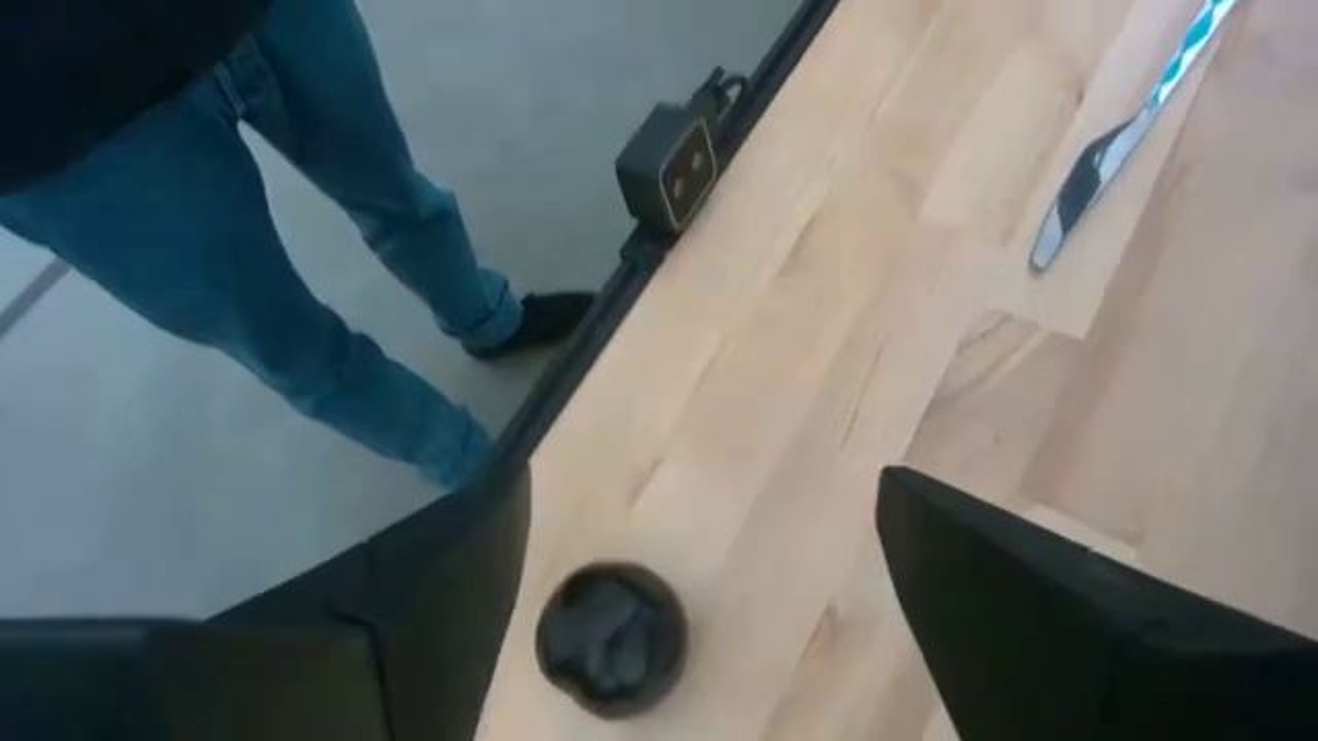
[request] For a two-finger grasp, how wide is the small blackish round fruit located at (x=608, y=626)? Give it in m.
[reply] 0.053 meters.
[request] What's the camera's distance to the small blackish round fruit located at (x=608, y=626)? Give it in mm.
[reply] 238 millimeters.
